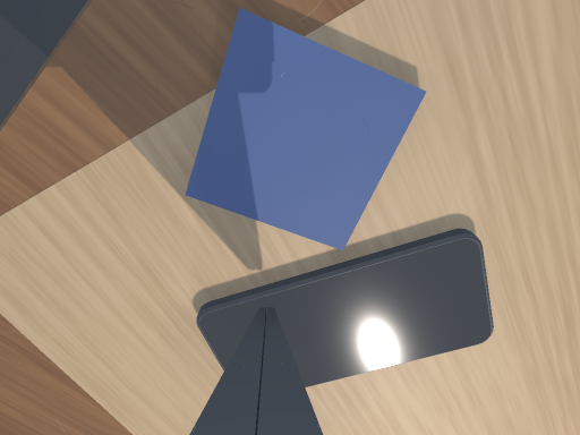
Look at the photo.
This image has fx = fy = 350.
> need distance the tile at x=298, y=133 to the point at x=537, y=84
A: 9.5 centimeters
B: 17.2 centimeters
A: 9.5 centimeters
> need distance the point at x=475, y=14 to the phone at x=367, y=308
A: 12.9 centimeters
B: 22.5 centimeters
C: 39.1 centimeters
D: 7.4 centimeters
A: 12.9 centimeters
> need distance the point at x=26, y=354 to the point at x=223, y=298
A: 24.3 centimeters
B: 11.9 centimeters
B: 11.9 centimeters
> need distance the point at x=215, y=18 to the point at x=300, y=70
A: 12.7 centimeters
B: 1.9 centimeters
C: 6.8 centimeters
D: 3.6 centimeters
D: 3.6 centimeters
